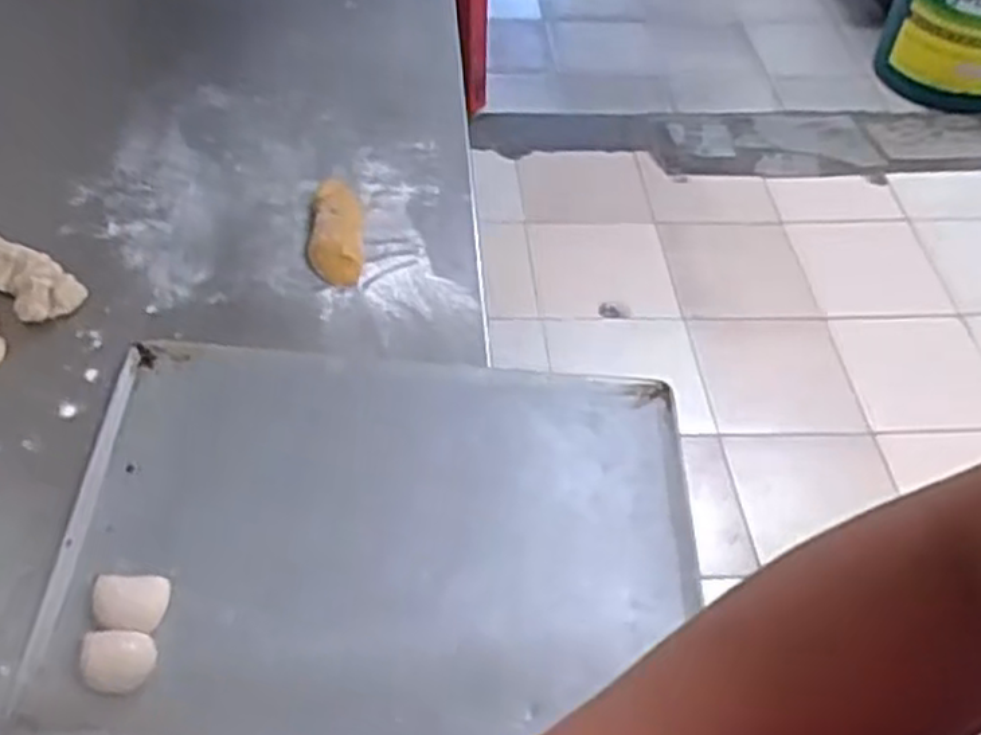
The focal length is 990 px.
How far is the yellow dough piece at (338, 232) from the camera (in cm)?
91.7
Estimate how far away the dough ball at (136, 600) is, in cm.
66.0
